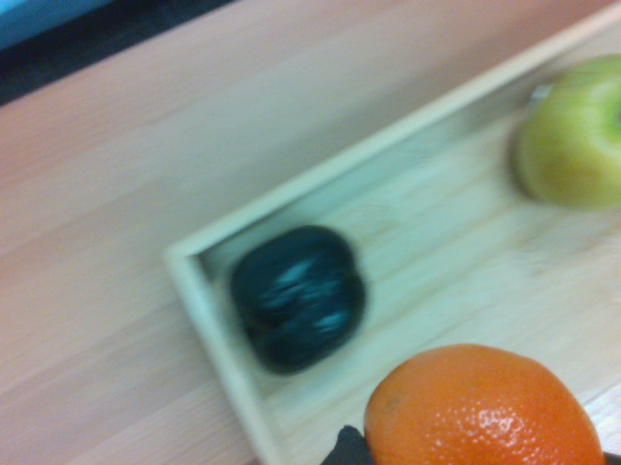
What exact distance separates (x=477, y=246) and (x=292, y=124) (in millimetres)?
110

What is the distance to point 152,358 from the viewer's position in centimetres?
28.0

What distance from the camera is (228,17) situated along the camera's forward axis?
1.006 ft

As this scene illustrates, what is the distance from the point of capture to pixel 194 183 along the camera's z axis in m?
0.291

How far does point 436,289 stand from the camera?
0.919 feet

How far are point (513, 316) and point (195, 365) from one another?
0.502ft

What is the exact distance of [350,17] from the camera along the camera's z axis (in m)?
0.309

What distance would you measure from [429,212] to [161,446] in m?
0.168

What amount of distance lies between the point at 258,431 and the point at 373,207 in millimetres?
114

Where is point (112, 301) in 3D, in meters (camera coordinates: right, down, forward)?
(-0.095, 0.036, 0.281)

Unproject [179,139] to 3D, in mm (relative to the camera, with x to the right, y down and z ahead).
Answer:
(-66, -43, 294)

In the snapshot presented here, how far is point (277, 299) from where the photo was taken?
237 millimetres

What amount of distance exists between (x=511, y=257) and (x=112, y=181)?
19.7 centimetres

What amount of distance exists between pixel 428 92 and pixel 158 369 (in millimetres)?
192

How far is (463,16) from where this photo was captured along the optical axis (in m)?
0.312

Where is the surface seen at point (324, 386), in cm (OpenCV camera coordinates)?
(0.6, 7.3, 27.1)

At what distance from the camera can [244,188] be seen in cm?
29.3

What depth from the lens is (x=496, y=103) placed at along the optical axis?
0.288 metres
